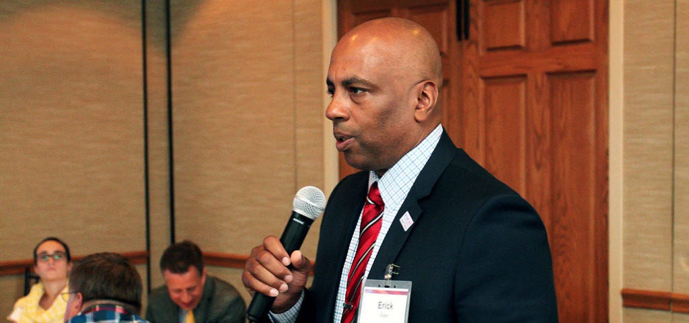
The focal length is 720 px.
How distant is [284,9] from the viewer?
489 centimetres

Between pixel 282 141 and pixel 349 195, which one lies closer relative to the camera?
pixel 349 195

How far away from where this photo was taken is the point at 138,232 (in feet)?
18.1

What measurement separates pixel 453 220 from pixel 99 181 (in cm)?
448

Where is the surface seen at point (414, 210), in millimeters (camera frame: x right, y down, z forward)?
(139, 96, 1414)

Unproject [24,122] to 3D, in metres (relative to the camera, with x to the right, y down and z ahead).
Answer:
(-2.21, -0.27, 4.94)

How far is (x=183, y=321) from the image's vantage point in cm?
369

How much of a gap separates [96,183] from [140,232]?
51 cm

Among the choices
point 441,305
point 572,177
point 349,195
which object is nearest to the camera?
point 441,305

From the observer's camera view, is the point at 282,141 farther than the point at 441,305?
Yes

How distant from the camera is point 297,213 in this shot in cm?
148

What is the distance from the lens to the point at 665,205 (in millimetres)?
3369

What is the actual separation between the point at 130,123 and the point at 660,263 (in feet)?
12.6

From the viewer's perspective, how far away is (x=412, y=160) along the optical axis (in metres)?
1.47

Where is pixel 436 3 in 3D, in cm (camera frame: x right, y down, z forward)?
(53, -91, 414)

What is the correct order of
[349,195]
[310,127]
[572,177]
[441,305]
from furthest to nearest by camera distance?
[310,127] → [572,177] → [349,195] → [441,305]

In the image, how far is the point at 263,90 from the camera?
503 cm

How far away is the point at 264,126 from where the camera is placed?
504 centimetres

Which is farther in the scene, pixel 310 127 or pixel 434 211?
pixel 310 127

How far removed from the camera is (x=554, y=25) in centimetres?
368

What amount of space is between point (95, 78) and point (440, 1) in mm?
2683

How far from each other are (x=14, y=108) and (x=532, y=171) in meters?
3.46

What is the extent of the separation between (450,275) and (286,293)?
39cm
